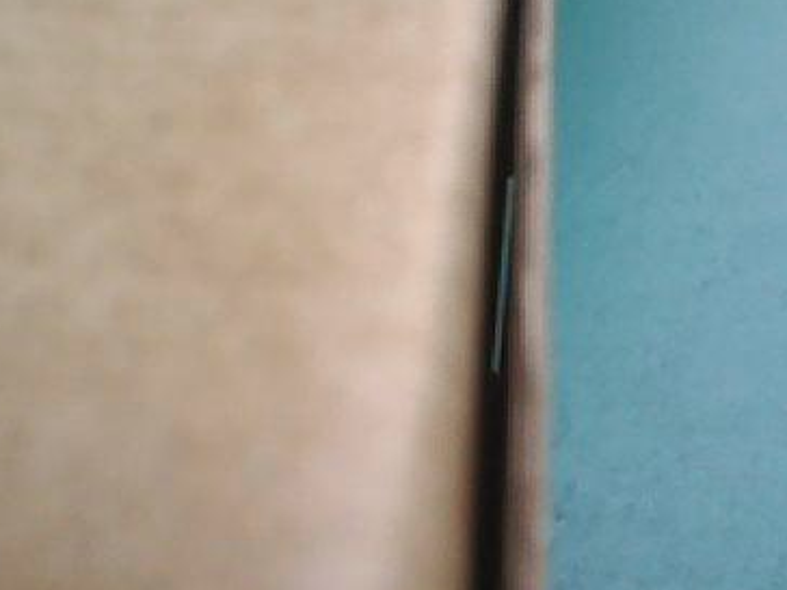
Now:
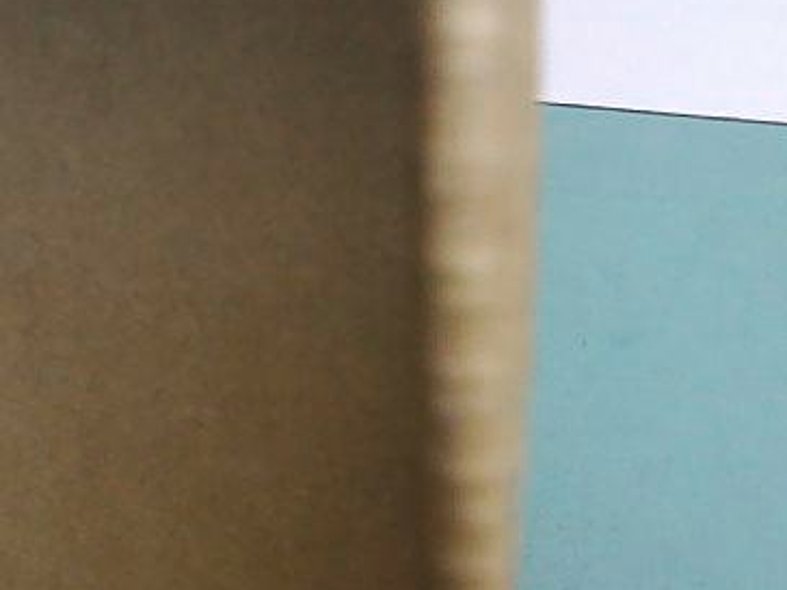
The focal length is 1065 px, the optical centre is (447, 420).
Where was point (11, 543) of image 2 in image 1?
out of view
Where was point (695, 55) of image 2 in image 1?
out of view
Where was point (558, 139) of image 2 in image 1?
out of view
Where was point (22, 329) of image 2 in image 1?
out of view
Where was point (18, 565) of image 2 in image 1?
out of view
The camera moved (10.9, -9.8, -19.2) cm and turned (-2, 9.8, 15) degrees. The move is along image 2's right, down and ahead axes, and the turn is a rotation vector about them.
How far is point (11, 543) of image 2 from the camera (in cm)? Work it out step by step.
Same point in image 1: out of view, so can't triangulate
Depth by eye ≈ 18.8 cm
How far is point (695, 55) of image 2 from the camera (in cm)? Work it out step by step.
Same point in image 1: out of view, so can't triangulate
Depth by eye ≈ 58.3 cm
